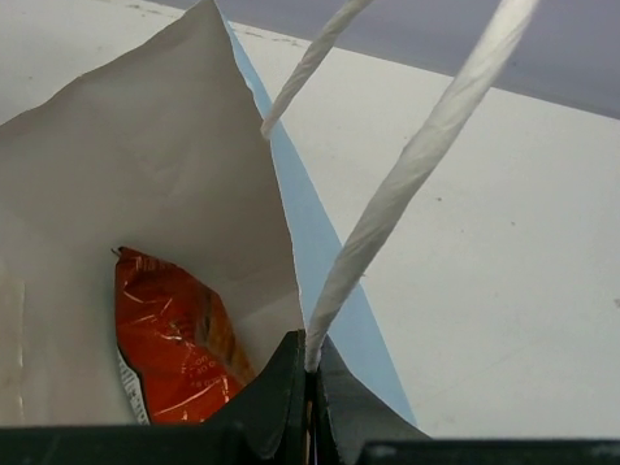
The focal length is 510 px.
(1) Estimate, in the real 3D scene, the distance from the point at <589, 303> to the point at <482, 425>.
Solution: 6 inches.
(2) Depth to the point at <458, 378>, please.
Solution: 16 inches.
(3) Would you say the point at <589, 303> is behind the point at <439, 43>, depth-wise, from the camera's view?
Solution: No.
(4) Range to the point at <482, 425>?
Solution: 15 inches.
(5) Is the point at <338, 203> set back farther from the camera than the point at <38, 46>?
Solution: No.
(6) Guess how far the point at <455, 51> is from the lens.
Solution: 25 inches.
